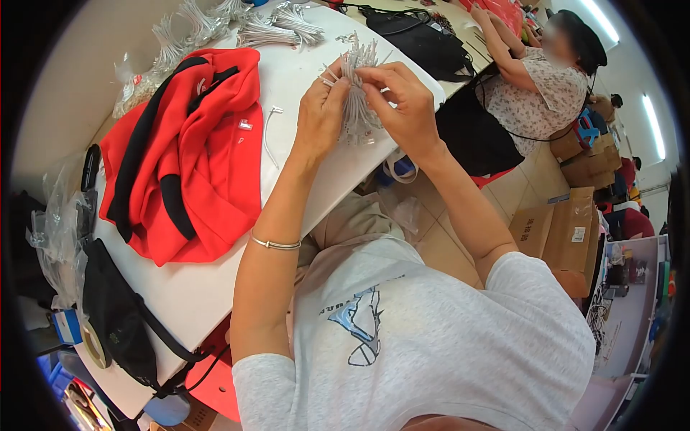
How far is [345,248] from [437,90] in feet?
1.341

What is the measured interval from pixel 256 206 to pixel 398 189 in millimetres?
917

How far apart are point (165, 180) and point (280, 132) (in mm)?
192

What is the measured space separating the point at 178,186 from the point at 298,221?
0.191 meters

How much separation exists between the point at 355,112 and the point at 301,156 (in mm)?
113

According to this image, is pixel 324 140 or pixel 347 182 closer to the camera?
pixel 324 140

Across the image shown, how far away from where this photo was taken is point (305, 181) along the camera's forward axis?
247 mm

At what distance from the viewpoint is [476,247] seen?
300mm

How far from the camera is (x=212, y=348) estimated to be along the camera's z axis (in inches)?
11.08

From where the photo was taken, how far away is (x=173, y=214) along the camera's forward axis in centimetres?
23.6

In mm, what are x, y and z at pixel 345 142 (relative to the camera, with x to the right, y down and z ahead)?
(-3, -112, 308)

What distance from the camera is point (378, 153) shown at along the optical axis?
32.9 centimetres

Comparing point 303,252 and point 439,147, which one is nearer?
point 439,147

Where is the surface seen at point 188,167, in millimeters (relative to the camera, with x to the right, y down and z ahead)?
(-227, -75, 250)

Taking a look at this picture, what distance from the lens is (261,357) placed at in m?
0.190

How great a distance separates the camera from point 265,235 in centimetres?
23.5

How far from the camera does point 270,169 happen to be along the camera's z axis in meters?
0.302

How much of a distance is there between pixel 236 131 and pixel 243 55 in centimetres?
15.3

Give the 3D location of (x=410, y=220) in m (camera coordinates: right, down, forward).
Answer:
(0.331, 0.004, 1.128)

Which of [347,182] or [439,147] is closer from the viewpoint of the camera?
[439,147]

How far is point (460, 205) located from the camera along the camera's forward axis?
0.888 ft
